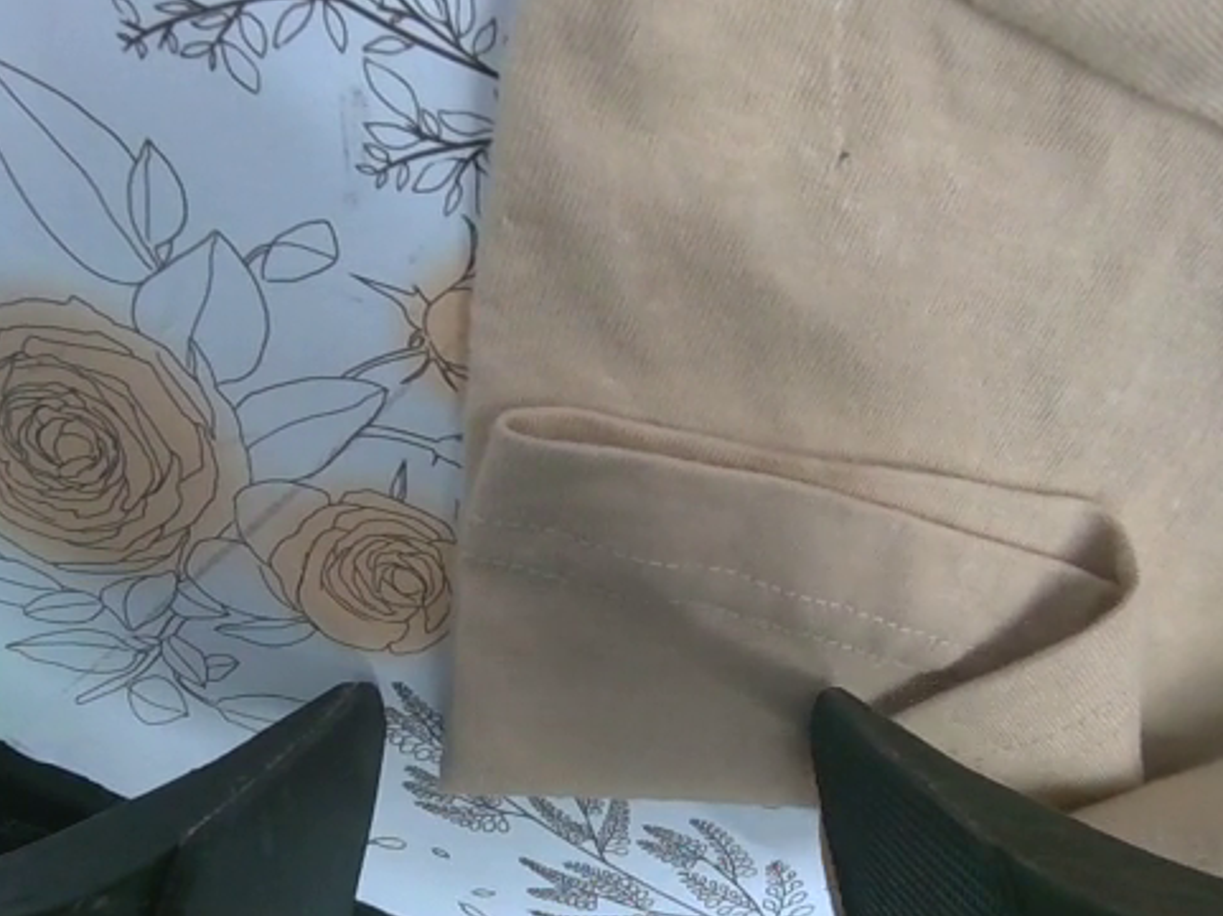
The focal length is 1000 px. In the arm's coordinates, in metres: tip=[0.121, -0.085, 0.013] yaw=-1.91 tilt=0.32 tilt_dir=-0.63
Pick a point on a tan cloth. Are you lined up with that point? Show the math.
Tan cloth: pixel (954, 326)
Going straight down, the gripper lands at: (588, 708)
Offset right in the picture: about 0.044 m
Offset up in the picture: about 0.058 m
Picture right, in the arm's axes = (cos(yaw), sin(yaw)) = (cos(-1.91), sin(-1.91)) = (-0.333, -0.943)
Picture up, in the arm's axes = (-sin(yaw), cos(yaw)) = (0.943, -0.333)
Move = offset right * picture right + offset up * picture up = 0.044 * (-0.333, -0.943) + 0.058 * (0.943, -0.333) = (0.040, -0.061) m
Target = tip + move = (0.121, -0.085) + (0.040, -0.061) = (0.161, -0.146) m
Length of the move = sqrt(0.040^2 + (-0.061)^2) = 0.073 m
Lined up (within 0.02 m)? 0.073 >= 0.02, so no
